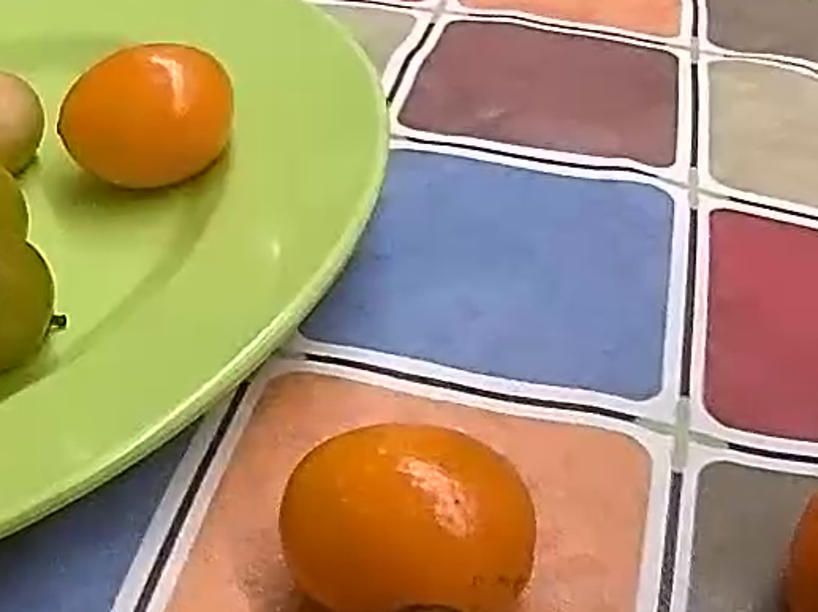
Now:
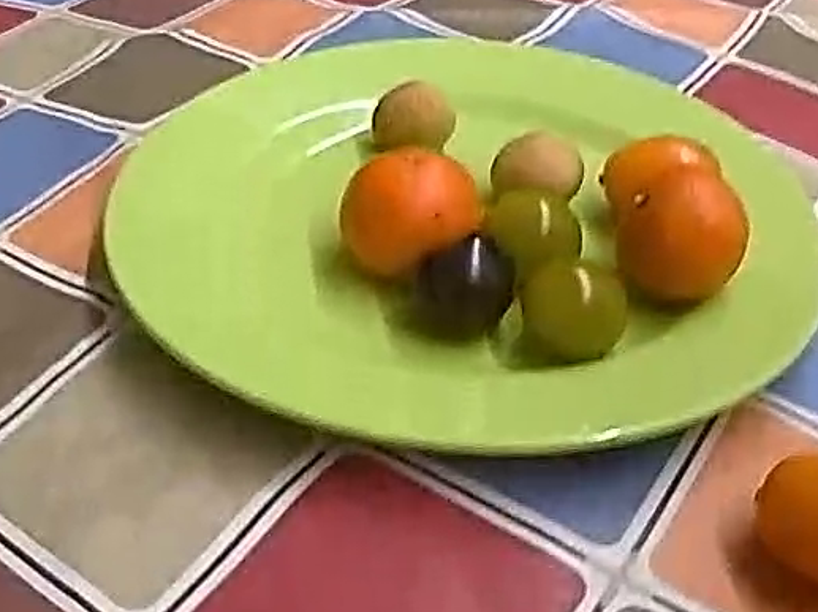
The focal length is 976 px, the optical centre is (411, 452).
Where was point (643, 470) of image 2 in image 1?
[124, 528]
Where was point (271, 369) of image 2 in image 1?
out of view
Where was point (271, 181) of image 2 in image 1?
out of view
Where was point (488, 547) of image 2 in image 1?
out of view
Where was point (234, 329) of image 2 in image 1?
out of view
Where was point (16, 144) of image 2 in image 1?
out of view
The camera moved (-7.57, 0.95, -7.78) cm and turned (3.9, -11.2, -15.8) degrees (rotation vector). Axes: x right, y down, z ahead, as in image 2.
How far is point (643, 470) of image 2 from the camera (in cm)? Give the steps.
Same point in image 1: (124, 528)
Lens distortion: too large to triangulate
Depth by eye: about 23.4 cm
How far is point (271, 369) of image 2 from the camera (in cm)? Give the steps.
Same point in image 1: out of view, so can't triangulate
Depth by eye: about 23.1 cm
